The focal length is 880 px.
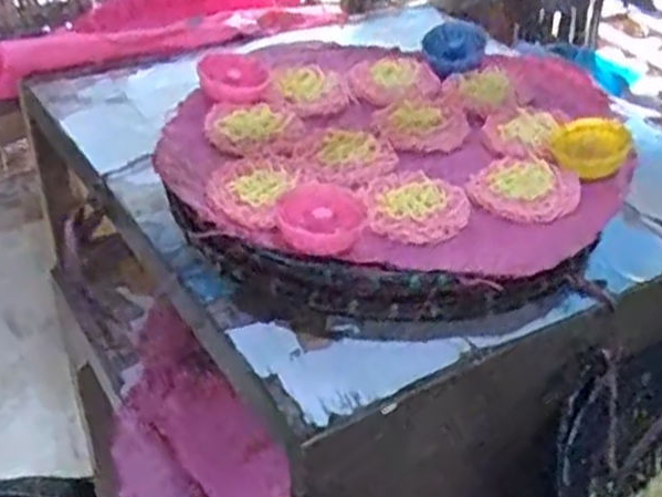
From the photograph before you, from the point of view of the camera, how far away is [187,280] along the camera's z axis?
2.182ft

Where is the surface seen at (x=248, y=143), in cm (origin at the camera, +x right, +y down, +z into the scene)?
(-6.3, -8.1, 67.7)

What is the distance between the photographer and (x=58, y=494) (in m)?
1.298

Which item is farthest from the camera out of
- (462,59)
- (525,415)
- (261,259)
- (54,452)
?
(54,452)

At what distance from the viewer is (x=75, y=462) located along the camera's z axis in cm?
131.4

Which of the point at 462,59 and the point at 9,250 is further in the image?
the point at 9,250

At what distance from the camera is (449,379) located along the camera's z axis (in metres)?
0.585

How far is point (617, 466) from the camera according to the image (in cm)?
66.9

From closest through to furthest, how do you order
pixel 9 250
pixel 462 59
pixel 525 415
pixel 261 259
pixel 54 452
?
pixel 261 259, pixel 525 415, pixel 462 59, pixel 9 250, pixel 54 452

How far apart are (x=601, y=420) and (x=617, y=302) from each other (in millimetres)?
93

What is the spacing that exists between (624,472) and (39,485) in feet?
2.986

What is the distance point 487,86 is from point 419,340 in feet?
0.889

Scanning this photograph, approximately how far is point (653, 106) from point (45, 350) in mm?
899

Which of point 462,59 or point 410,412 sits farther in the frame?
point 462,59

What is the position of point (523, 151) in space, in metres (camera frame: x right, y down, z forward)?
(0.149, -0.075, 0.667)

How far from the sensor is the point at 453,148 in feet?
2.288

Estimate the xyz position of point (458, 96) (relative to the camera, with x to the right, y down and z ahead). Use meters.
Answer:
(0.110, -0.131, 0.753)

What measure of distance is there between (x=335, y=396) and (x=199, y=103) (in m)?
0.310

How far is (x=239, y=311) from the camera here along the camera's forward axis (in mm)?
623

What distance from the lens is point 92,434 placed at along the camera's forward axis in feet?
4.181

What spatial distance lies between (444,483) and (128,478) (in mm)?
328

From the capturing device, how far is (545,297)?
631mm

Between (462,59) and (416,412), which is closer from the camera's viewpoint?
(416,412)
